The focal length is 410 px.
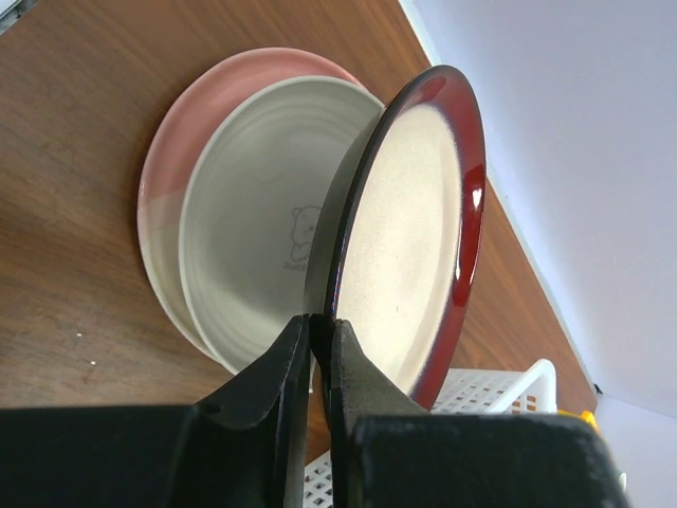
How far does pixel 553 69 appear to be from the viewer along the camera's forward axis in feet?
1.14

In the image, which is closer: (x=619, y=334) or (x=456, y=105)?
(x=456, y=105)

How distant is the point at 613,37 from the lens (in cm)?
30.3

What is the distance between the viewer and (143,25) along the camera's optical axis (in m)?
0.21

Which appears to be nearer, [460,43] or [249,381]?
[249,381]

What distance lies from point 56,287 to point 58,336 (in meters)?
0.02

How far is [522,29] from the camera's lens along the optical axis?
0.33 meters

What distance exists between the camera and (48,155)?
0.614ft

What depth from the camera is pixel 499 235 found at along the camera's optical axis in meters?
0.49

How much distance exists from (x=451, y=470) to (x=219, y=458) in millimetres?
22

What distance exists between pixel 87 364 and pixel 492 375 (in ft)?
1.04

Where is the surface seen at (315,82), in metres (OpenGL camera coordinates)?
(-0.018, 0.107, -0.250)

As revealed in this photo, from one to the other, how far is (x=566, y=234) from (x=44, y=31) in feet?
1.81

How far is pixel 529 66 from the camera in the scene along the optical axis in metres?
0.36

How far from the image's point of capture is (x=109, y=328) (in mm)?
215

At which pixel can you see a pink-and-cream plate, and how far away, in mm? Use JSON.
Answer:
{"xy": [175, 159], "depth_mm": 220}

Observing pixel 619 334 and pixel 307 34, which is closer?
pixel 307 34

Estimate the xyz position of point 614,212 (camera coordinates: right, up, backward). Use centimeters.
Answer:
(30.0, 5.0, -45.5)
